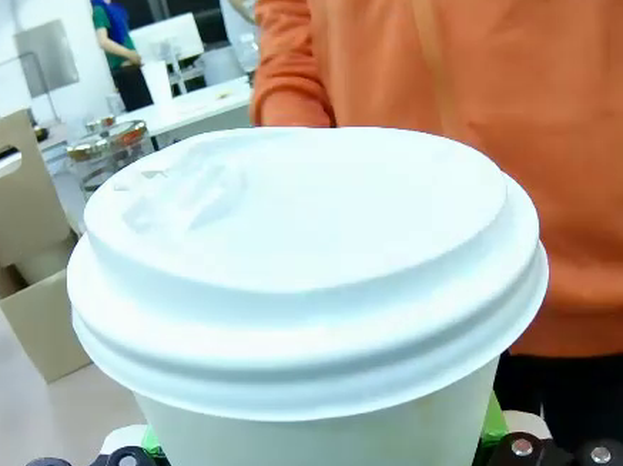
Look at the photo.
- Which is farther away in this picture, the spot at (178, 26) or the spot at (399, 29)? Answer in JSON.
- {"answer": "spot at (178, 26)"}
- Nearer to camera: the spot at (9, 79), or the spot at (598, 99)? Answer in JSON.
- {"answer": "spot at (598, 99)"}
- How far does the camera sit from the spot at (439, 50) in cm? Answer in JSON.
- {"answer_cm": 26.9}
